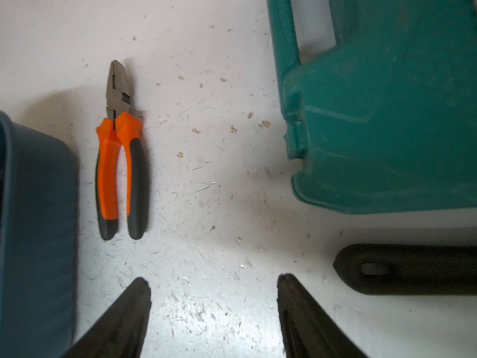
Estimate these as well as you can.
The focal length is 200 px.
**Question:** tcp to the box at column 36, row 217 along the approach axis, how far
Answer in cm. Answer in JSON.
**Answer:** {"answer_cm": 7.8}

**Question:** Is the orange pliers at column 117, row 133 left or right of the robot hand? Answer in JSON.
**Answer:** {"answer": "left"}

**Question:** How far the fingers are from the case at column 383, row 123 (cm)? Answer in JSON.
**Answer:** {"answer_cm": 10.2}

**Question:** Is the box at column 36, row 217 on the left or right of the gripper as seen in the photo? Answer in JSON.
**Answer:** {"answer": "left"}

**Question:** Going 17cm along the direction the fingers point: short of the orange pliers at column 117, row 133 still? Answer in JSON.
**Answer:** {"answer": false}

